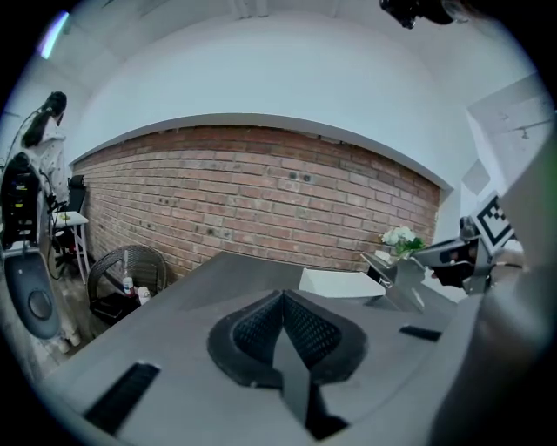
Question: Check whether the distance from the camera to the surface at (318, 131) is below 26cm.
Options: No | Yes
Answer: No

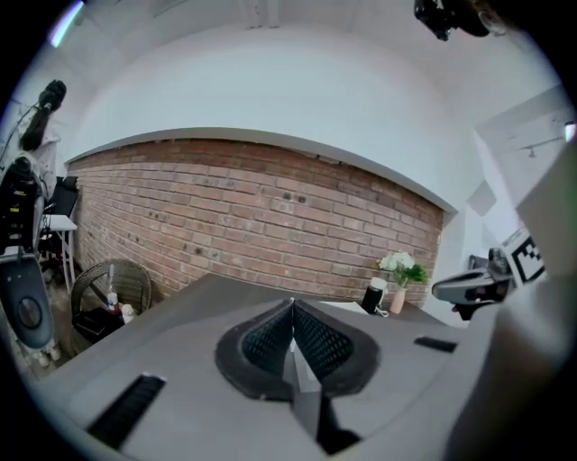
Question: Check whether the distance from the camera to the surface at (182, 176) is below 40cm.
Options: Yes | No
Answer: No

